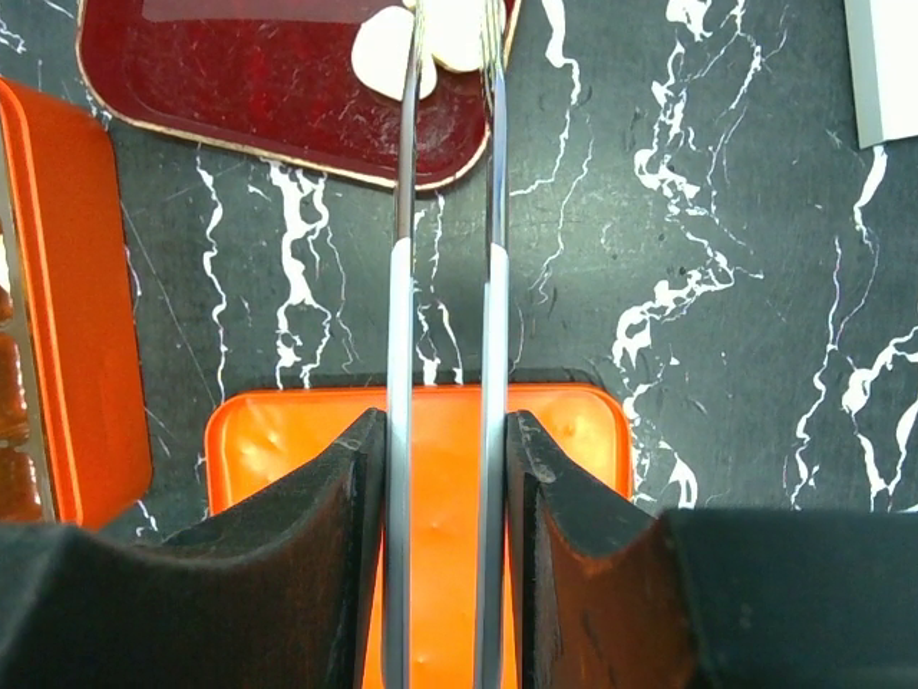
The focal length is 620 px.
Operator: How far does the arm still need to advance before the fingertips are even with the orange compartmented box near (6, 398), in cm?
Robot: About 7.2 centimeters.
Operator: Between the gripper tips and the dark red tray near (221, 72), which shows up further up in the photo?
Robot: The dark red tray near (221, 72).
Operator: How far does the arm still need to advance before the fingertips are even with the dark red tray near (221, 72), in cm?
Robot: About 17.7 centimeters.
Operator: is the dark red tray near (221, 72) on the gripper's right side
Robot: No.
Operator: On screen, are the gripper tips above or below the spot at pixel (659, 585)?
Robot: Above.
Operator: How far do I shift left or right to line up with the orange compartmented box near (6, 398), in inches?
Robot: 7.5 inches left.
